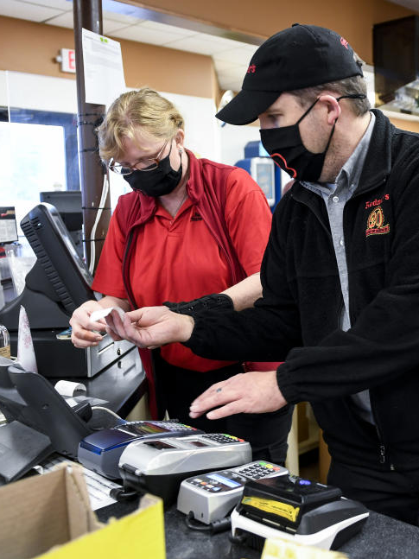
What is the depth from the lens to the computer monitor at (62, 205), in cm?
339.2
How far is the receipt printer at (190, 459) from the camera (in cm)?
109.0
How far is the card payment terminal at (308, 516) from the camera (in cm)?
95.3
